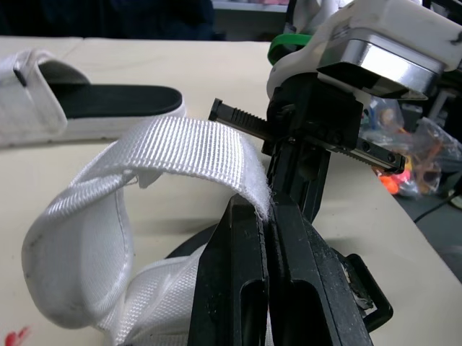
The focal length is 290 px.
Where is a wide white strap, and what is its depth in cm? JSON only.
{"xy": [32, 114], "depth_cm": 25.1}
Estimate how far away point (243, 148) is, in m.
0.082
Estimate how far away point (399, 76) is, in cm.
10.9
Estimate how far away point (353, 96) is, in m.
0.155
